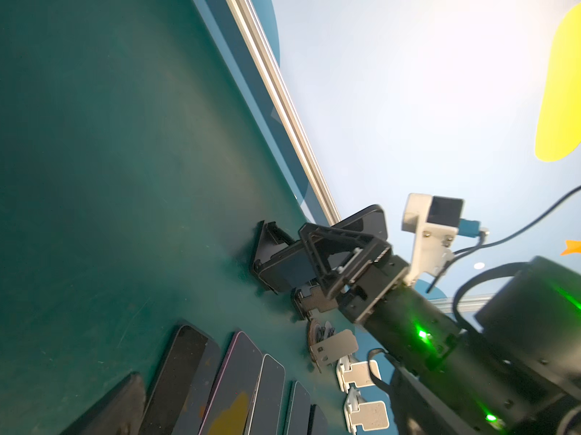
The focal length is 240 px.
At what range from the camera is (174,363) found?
0.745 ft

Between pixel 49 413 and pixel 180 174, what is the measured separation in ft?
0.765

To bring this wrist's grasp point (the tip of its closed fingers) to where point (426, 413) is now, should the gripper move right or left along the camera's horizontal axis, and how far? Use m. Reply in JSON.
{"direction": "right", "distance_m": 0.051}

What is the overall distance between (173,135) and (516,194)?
69.9 cm

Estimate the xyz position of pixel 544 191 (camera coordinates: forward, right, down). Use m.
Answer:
(0.573, 0.531, -0.049)

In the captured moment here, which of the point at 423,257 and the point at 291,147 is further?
the point at 291,147

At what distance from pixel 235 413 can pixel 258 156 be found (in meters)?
0.395

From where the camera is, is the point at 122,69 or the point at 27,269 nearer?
the point at 27,269

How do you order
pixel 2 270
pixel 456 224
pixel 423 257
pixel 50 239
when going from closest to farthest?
pixel 2 270, pixel 50 239, pixel 456 224, pixel 423 257

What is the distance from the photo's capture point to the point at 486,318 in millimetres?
175

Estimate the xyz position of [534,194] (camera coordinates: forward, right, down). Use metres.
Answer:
(0.579, 0.517, -0.045)

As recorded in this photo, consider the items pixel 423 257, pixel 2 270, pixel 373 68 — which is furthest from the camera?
pixel 373 68

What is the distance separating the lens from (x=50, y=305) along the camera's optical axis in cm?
15.7

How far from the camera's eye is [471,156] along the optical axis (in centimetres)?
54.4

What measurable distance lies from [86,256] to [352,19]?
49.1 centimetres

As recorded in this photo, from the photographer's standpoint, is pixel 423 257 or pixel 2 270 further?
pixel 423 257

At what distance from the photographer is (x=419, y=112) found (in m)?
0.503

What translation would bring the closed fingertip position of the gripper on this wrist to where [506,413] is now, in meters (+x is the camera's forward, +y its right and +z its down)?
(0.057, 0.135, 0.052)

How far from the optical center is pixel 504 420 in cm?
14.8

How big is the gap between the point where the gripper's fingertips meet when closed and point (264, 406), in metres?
0.313

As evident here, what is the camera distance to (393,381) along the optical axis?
9.6 cm

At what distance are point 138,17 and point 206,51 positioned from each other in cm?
12.7

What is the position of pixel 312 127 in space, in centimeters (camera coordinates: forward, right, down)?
(54.3, 4.3, -18.1)

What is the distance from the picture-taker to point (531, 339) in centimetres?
15.3

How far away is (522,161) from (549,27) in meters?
0.217

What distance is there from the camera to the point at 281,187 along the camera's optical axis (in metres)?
0.551

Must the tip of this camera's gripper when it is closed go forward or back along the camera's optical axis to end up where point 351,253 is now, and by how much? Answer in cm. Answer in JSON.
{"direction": "forward", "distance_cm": 11.2}
